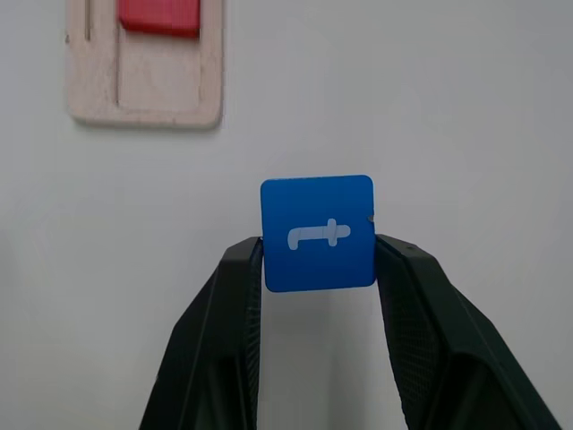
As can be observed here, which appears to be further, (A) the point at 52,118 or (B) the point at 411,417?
(A) the point at 52,118

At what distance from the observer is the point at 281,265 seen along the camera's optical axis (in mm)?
92

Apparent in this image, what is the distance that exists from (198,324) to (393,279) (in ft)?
0.15

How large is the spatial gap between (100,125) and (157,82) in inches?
1.11

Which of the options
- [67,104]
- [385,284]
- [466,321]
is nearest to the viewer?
[466,321]

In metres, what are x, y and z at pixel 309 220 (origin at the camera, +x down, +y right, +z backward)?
(0.002, 0.007, -0.091)

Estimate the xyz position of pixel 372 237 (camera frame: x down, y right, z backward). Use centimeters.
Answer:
(0.6, 2.3, -9.1)

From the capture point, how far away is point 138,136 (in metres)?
0.14

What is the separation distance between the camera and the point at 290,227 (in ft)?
0.30

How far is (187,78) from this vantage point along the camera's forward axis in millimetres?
145

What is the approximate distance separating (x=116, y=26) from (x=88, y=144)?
0.05 metres

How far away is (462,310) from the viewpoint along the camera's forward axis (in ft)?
0.21

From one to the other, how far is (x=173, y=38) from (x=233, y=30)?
0.03 metres

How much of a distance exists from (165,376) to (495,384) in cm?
5.4

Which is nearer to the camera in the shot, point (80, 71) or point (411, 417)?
point (411, 417)

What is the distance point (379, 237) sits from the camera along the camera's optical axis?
0.10m

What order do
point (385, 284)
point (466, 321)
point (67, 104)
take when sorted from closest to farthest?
point (466, 321), point (385, 284), point (67, 104)

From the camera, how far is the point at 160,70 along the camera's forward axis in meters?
0.14

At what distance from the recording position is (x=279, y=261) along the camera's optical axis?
0.09 metres

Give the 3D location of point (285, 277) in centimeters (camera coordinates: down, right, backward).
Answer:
(1.6, 0.1, -9.2)

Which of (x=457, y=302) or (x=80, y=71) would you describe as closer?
(x=457, y=302)

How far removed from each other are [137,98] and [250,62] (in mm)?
49

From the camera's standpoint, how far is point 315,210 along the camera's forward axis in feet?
0.30
